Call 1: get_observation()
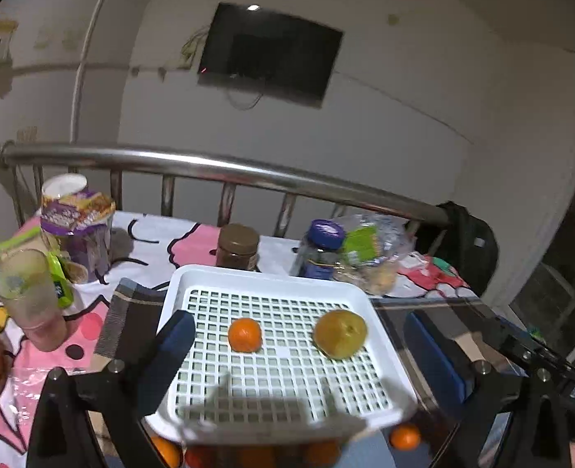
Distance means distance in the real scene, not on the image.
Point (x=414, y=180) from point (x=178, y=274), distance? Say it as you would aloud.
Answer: one hundred ninety-one centimetres
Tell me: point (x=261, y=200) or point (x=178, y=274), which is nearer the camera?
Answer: point (x=178, y=274)
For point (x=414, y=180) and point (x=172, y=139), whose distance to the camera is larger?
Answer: point (x=414, y=180)
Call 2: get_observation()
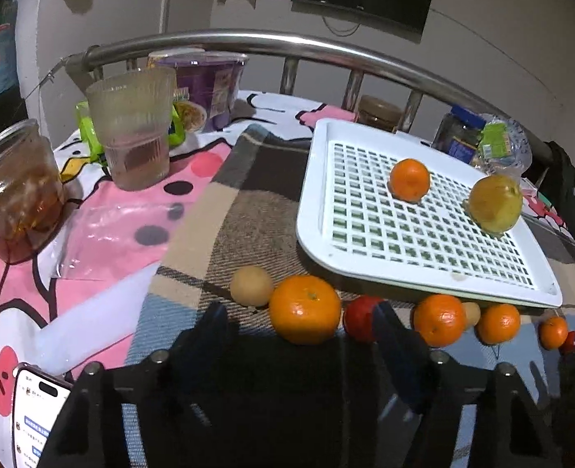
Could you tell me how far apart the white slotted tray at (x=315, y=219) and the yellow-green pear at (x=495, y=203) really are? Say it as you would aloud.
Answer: twenty-two centimetres
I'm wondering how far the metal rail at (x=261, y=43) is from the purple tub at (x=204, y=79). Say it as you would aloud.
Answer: twenty-seven centimetres
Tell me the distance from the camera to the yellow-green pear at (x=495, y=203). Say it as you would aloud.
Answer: twenty-one centimetres
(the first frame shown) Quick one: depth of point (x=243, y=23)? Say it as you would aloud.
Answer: one hundred four centimetres
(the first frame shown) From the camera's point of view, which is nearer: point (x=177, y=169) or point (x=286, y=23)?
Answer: point (x=177, y=169)
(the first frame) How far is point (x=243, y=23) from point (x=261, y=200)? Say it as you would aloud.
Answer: one hundred fifteen centimetres
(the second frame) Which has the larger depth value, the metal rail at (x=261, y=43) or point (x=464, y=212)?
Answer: the metal rail at (x=261, y=43)
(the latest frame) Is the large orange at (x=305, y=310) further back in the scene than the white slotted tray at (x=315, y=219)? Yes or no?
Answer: no
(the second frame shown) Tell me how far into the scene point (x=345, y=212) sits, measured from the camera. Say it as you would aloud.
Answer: twenty-two centimetres
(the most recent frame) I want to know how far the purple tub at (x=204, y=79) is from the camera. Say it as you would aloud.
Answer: twenty-six centimetres
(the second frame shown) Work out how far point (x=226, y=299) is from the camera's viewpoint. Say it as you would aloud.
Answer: fifteen centimetres
